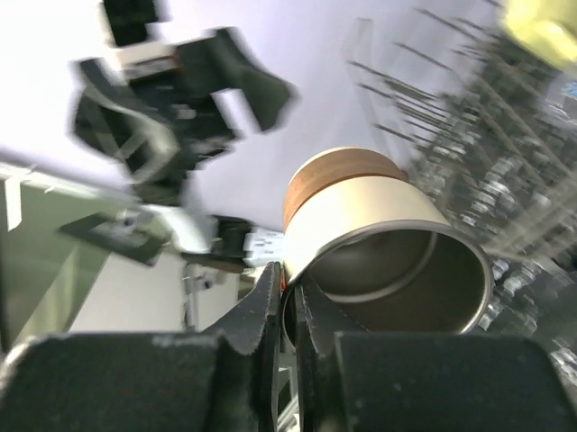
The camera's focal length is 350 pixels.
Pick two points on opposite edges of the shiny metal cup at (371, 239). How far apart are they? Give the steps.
True span ≈ 9.2 cm
Opposite edges: (287, 194), (487, 302)
Apparent span = √((487 - 287)² + (302 - 194)²) = 227 px
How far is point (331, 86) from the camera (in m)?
0.737
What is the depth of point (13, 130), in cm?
76.0
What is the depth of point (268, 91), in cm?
28.5
